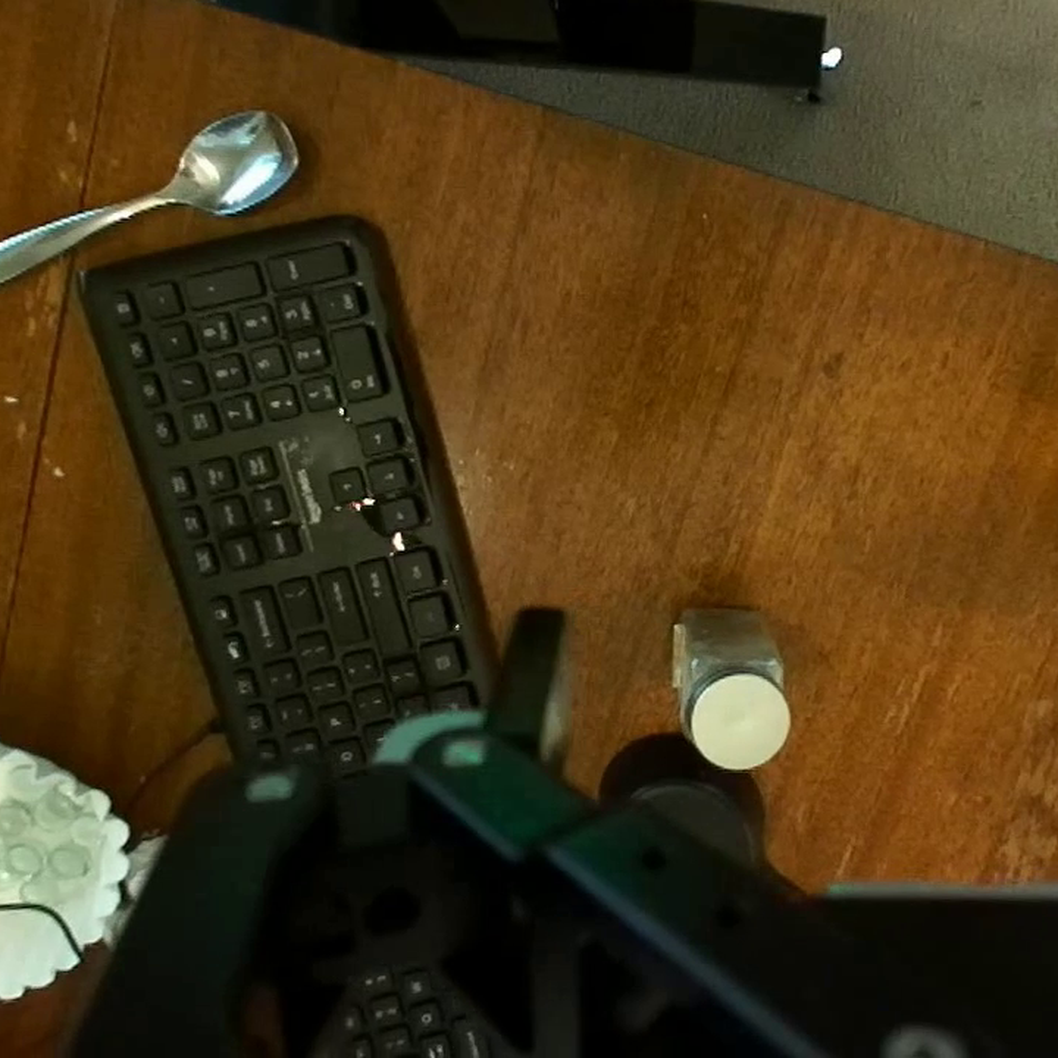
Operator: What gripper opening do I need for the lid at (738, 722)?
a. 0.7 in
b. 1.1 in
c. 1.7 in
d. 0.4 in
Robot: c
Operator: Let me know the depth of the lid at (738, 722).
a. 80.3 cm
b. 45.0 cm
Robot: b
